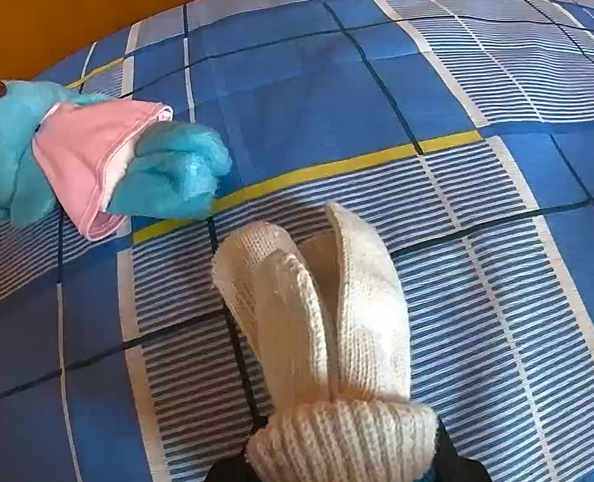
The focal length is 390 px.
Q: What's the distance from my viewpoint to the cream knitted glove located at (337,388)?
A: 0.088 meters.
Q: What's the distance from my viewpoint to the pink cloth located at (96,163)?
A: 0.144 meters.
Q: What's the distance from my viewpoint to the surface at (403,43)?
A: 0.203 meters.
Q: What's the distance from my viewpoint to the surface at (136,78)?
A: 0.217 meters.
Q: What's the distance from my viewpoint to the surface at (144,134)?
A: 0.154 meters.
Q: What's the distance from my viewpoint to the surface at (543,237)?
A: 0.137 meters.
